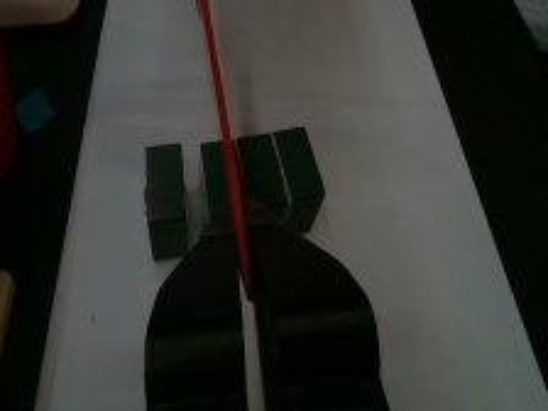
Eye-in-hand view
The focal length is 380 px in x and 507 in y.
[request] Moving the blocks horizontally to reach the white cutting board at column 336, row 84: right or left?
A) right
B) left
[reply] A)
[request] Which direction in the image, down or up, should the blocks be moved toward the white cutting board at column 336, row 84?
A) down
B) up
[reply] B)
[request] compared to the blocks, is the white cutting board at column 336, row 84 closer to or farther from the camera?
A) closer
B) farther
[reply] B)
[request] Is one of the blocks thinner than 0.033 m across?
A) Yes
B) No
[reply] A)
